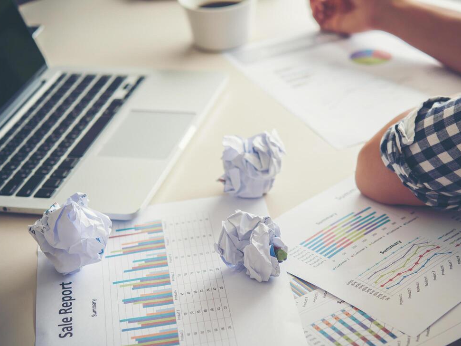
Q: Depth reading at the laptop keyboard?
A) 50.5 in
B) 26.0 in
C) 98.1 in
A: B
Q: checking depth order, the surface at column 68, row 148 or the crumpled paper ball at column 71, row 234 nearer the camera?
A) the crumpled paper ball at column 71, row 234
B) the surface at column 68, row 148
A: A
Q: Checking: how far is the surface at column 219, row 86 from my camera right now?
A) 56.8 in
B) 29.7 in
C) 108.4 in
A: B
